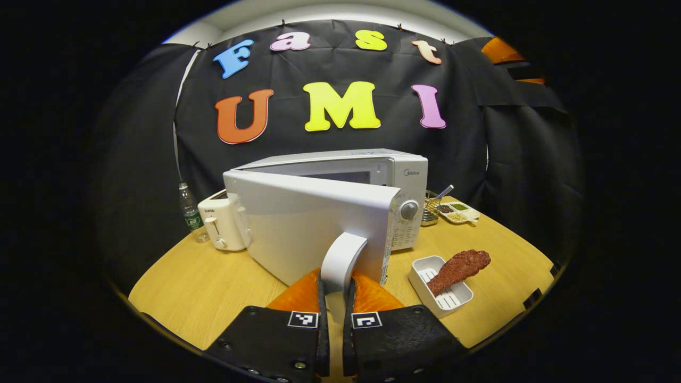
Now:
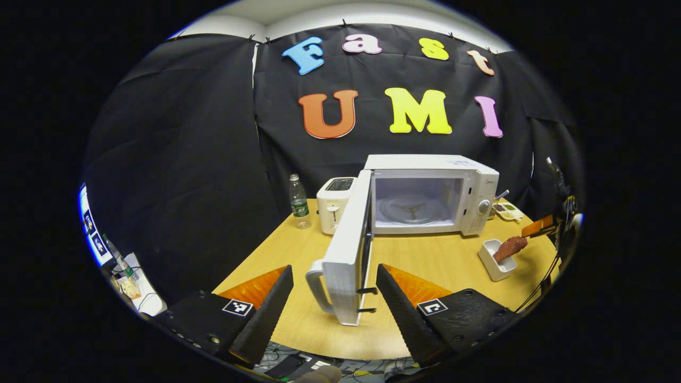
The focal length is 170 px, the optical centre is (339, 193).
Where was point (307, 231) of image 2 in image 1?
[203, 247]
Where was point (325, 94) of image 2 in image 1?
[241, 97]
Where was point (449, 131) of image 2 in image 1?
[377, 124]
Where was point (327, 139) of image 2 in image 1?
[238, 144]
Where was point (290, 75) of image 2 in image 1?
[214, 79]
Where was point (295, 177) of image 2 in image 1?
[183, 186]
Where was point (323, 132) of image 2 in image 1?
[234, 137]
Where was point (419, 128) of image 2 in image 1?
[340, 124]
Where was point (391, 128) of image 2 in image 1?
[307, 127]
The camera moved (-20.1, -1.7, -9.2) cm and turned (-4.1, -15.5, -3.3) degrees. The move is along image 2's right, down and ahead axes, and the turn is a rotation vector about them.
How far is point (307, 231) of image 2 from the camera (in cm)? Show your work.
Match in image 1: (203, 247)
Lens distortion: too large to triangulate
Depth by eye ≈ 58.4 cm
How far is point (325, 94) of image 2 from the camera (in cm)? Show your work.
Match in image 1: (241, 97)
Lens distortion: too large to triangulate
Depth by eye ≈ 74.5 cm
